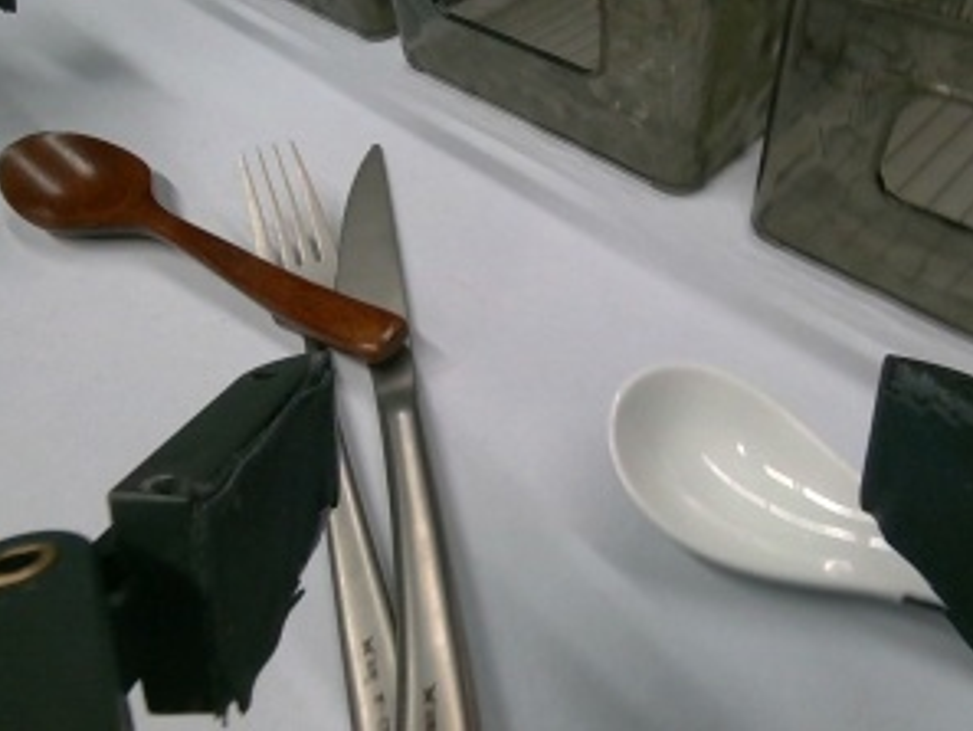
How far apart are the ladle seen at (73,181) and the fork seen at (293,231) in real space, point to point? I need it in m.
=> 0.075m
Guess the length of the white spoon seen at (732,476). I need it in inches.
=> 2.6in
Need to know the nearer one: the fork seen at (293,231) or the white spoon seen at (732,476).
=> The white spoon
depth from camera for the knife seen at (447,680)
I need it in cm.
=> 13.5cm
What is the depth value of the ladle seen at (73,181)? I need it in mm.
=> 234mm
